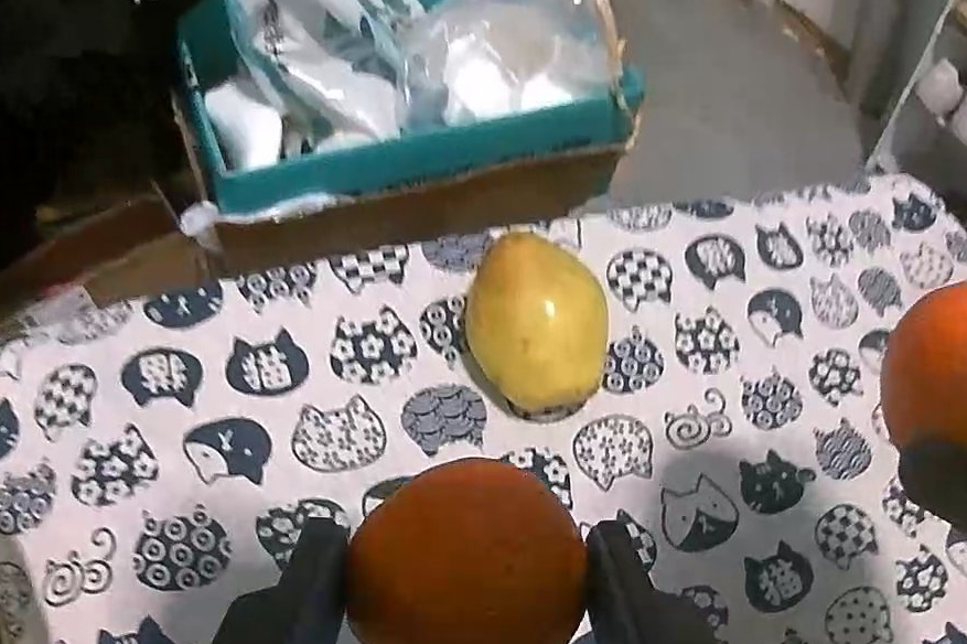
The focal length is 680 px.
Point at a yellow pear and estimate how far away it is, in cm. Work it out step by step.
Pixel: (538, 323)
Edge pixels: (535, 232), (535, 417)
Size in pixels = 417 - 232 = 185 px
Real size ≈ 8.4 cm
Distance = focal length × real size / size in pixels = 680 × 8.4 / 185 = 30.9 cm
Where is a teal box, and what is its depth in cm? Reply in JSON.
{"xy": [411, 158], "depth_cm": 46.7}
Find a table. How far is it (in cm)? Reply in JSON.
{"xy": [852, 268], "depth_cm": 39.8}
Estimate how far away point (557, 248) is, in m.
0.305
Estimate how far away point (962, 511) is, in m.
0.122
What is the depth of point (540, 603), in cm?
10.2
